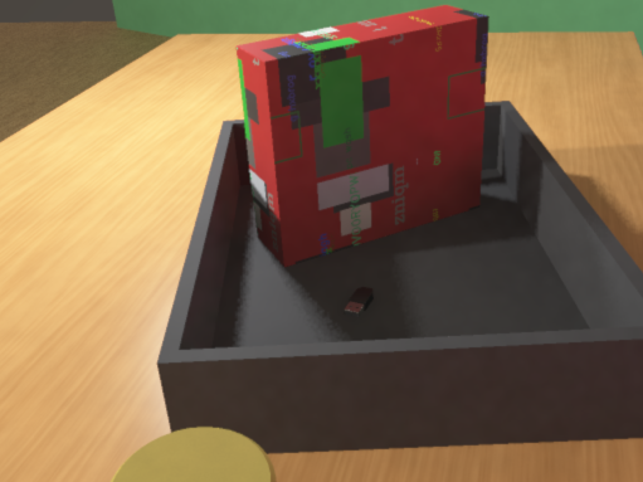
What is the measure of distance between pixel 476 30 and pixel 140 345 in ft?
1.252

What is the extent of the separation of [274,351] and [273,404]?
36 millimetres

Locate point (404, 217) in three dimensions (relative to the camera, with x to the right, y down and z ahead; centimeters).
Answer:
(7.6, -2.2, 67.5)

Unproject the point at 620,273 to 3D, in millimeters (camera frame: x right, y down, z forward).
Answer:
(192, 21, 478)

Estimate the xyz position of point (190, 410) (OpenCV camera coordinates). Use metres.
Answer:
(-0.079, 0.102, 0.435)

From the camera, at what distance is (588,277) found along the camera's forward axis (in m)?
0.538

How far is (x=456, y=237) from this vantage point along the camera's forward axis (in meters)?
0.667

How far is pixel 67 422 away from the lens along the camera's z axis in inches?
19.14

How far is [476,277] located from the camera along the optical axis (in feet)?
1.994

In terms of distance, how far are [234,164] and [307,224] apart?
16.1 cm

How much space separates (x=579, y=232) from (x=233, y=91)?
0.670 meters

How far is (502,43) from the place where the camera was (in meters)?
1.221

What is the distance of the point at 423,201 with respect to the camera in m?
0.677

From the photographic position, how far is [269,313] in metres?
0.578

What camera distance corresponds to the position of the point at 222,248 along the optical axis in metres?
0.627

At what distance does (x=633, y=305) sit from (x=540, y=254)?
173 mm

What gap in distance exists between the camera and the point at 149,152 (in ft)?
2.944

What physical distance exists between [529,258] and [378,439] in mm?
252
